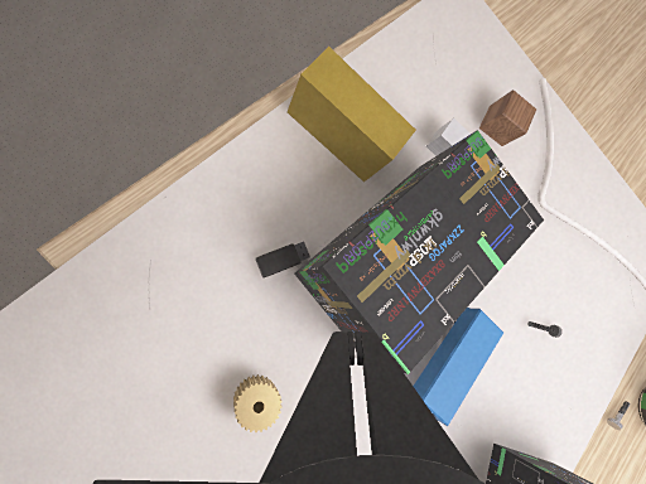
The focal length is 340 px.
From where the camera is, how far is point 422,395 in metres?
0.270

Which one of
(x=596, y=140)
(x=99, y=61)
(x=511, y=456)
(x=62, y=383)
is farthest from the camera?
(x=99, y=61)

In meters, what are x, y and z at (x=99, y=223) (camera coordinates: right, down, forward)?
(-0.159, -0.013, 0.240)

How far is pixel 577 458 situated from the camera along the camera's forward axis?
32.6 centimetres

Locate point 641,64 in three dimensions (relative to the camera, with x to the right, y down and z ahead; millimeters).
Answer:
(425, -237, 452)

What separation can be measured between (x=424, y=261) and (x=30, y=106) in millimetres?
1344

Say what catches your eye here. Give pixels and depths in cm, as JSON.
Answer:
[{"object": "block", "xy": [348, 116], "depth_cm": 24.7}, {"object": "box", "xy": [423, 251], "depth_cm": 22.0}, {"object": "bolt", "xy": [552, 329], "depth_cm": 33.0}, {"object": "plug", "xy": [281, 259], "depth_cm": 26.3}, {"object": "gear", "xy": [260, 411], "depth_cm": 23.1}]

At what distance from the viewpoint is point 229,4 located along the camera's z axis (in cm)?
128.4

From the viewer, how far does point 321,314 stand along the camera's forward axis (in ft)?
0.900

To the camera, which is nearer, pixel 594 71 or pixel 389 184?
pixel 389 184

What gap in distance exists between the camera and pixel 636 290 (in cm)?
38.3

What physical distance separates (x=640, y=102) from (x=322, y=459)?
0.592m

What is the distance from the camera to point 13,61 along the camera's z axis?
1.049 meters

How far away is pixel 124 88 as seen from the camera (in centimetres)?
113.2

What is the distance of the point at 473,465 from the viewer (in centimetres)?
29.4

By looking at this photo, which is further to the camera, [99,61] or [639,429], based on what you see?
[99,61]

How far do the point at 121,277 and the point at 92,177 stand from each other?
3.413ft

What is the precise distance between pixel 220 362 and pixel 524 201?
254 mm
